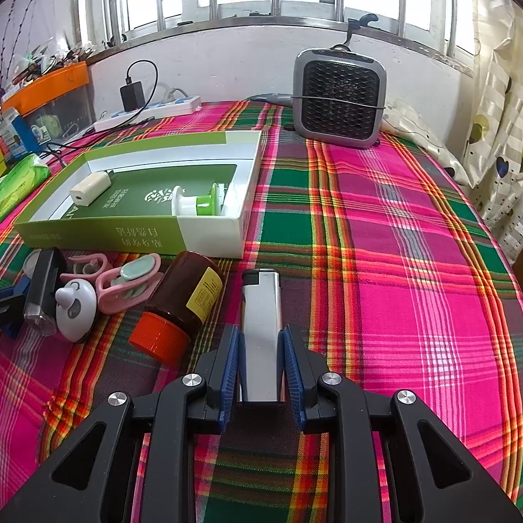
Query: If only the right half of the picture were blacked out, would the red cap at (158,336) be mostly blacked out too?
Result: no
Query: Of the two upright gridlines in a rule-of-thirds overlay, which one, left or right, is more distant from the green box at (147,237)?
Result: right
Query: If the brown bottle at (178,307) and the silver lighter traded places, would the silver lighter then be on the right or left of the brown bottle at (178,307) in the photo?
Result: left
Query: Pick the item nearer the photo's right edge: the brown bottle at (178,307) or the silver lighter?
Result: the silver lighter
